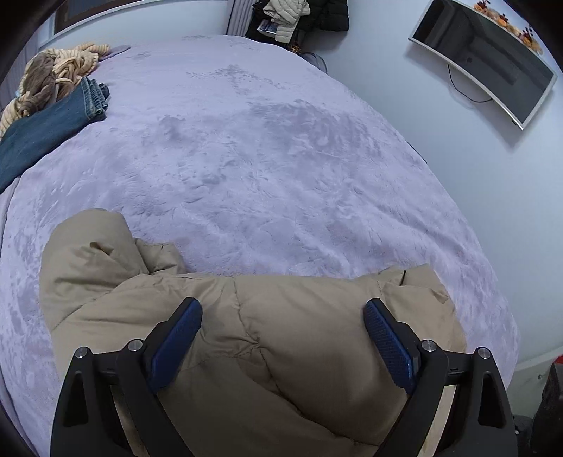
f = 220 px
- Length of the straight line joining the tan puffer jacket at 267,337 and pixel 348,151? Not visible? Then just say can't see it.
- Estimated: 0.362 meters.
- Out of pixel 233,115 and pixel 397,157, which is closer in?
- Pixel 233,115 is nearer.
- Is the distance from the camera to the lavender bed at 281,168 smaller than the distance from the camera to pixel 266,359? Yes or no? Not visible? Then just say can't see it.
- No.
